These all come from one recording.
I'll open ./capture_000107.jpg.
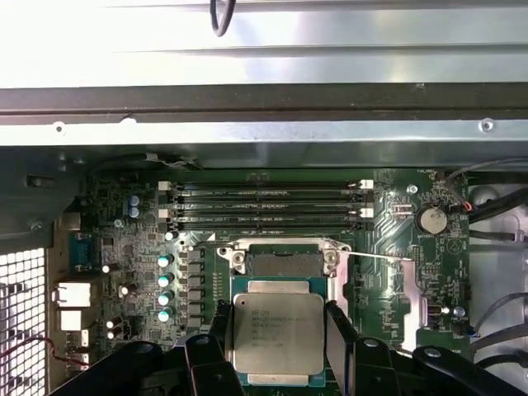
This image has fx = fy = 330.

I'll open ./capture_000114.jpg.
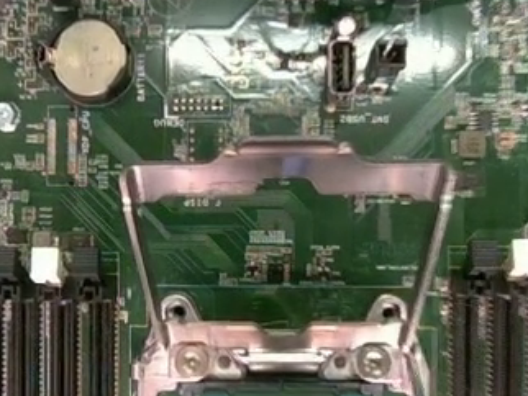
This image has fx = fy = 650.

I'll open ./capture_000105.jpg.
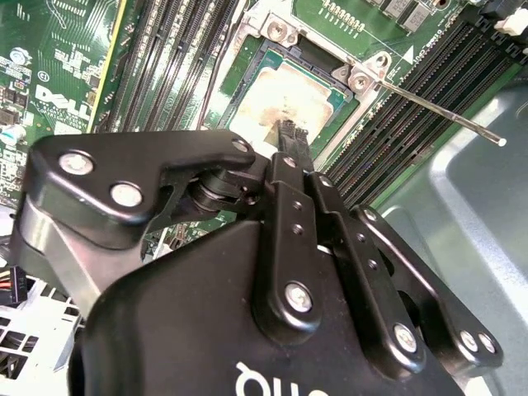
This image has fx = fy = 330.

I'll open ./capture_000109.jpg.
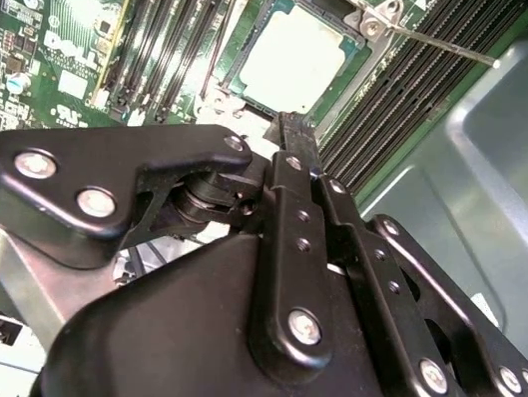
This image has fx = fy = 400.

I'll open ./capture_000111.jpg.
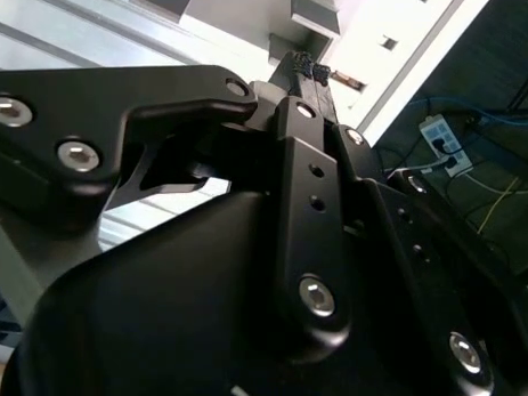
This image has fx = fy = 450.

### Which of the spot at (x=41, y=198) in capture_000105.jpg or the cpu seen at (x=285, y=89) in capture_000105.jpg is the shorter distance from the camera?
spot at (x=41, y=198) in capture_000105.jpg

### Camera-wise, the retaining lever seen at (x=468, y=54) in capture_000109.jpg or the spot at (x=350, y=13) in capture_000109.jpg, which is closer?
retaining lever seen at (x=468, y=54) in capture_000109.jpg

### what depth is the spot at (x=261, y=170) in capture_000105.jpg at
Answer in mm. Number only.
125

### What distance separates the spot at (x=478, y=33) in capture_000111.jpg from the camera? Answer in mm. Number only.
1114

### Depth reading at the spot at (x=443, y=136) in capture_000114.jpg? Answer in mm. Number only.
176

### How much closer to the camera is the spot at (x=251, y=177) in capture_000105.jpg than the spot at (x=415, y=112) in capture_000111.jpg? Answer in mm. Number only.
1181

